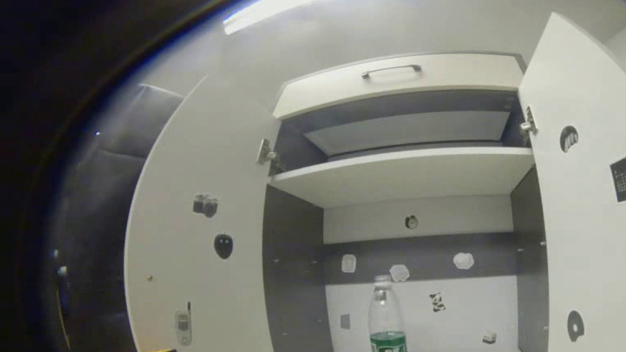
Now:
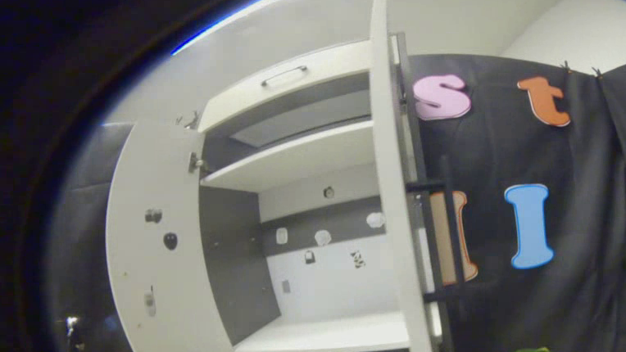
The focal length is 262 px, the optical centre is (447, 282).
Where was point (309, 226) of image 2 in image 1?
[383, 257]
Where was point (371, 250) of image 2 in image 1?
[454, 294]
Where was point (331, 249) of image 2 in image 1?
[407, 286]
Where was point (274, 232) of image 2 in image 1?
[339, 258]
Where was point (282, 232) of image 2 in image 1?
[349, 258]
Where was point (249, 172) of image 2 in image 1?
[326, 180]
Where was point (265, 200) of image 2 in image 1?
[331, 218]
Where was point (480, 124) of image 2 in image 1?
hidden
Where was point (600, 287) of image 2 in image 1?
out of view
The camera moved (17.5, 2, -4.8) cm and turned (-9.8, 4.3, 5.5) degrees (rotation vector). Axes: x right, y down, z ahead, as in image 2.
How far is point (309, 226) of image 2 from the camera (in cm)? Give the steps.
In image 1: (383, 257)
Lens distortion: too large to triangulate
Depth ~ 65.3 cm
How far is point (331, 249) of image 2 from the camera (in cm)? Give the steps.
In image 1: (407, 286)
Lens distortion: too large to triangulate
Depth ~ 67.4 cm
